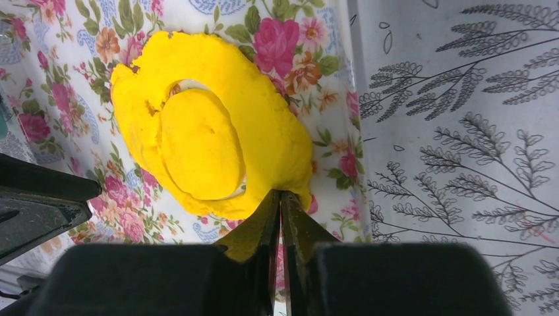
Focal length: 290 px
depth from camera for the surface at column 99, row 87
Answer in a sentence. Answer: The surface at column 99, row 87 appears at a camera distance of 20.0 centimetres.
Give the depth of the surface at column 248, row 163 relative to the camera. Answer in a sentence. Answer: Judging by eye, the surface at column 248, row 163 is 14.7 centimetres from the camera.
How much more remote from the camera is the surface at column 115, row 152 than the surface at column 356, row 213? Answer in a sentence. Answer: The depth of the surface at column 115, row 152 exceeds that of the surface at column 356, row 213 by 7.6 centimetres.
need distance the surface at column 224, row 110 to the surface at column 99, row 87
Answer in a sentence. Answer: The surface at column 99, row 87 lies at a distance from the surface at column 224, row 110 of about 11.8 centimetres.
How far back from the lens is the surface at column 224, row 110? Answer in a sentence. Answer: From where the picture was taken, the surface at column 224, row 110 is about 14.5 centimetres away.
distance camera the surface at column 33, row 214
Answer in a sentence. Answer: The surface at column 33, row 214 has a depth from the camera of 17.5 centimetres.
